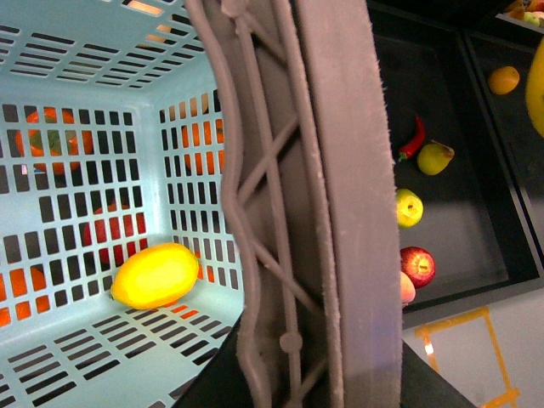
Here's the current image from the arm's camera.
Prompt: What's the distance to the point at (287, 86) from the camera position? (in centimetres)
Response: The camera is 6.9 centimetres from the point at (287, 86).

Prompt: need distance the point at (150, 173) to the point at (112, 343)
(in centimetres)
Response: About 16.1 centimetres apart.

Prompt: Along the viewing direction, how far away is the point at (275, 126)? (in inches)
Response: Approximately 2.9 inches.

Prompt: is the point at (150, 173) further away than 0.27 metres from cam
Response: Yes

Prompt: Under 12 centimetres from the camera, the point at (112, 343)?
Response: No

